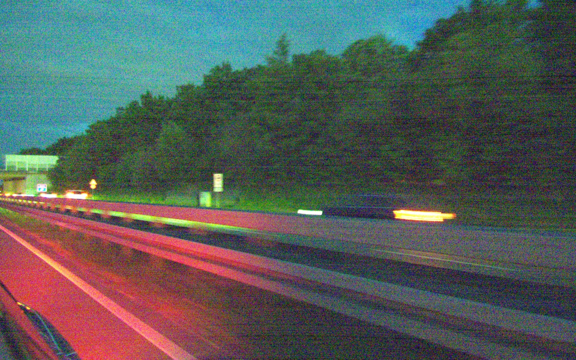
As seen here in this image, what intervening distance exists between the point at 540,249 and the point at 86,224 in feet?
36.5

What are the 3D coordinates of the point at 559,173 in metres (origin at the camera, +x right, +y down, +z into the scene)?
(13.45, -0.27, 14.61)

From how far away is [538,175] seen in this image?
14.9m

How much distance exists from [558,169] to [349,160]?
37.7 feet

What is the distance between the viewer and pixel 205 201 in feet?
99.8

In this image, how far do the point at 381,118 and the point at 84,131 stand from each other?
227ft

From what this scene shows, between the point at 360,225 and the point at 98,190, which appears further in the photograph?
the point at 98,190

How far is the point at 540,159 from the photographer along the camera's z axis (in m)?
14.8

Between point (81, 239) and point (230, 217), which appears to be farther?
point (230, 217)

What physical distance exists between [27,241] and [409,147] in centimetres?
1952

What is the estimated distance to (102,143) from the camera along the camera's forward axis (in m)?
57.2

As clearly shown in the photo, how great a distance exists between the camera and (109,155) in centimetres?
5749

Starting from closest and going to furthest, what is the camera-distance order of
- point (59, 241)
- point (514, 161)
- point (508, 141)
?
point (59, 241), point (508, 141), point (514, 161)

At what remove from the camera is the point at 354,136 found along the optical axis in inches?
786

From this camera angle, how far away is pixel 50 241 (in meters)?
7.95

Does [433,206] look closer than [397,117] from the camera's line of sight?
Yes

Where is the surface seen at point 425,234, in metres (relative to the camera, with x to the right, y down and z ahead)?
(3.99, 1.50, 8.38)

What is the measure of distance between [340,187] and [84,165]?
49559 millimetres

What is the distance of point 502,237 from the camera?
10.1 metres

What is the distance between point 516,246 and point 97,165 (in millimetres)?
63929

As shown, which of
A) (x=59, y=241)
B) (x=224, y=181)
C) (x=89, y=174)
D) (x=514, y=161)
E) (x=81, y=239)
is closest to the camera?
(x=59, y=241)

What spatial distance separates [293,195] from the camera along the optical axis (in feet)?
80.0

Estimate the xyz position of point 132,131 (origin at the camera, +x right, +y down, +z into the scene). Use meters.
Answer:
(-29.28, -8.89, 57.96)
